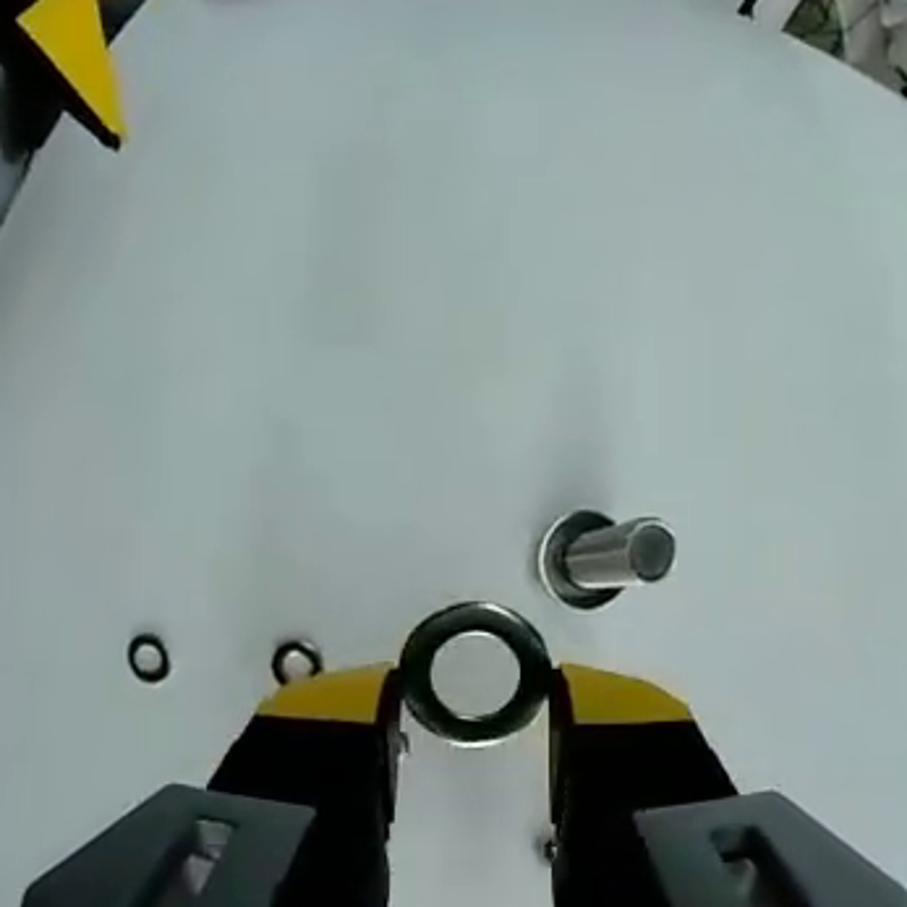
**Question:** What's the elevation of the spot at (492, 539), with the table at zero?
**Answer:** approximately 0 mm

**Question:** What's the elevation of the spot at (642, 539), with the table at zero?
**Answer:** approximately 65 mm

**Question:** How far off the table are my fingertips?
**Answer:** approximately 63 mm

